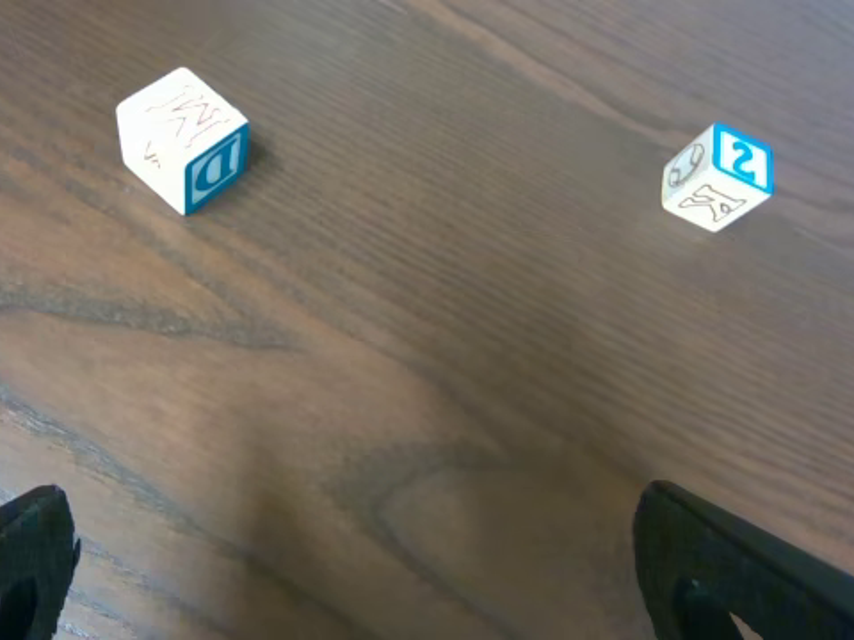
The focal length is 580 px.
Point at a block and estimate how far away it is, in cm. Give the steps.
Location: (719, 175)
Edges: (690, 146), (746, 210)
Apparent size = √((746 − 690)² + (210 − 146)²) = 85 px
Real size ≈ 3.7 cm
Distance from the camera = focal length × real size / apparent size = 580 × 3.7 / 85 = 25.2 cm
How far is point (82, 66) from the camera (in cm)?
21.7
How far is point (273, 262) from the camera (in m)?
0.20
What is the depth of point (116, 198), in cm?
19.9
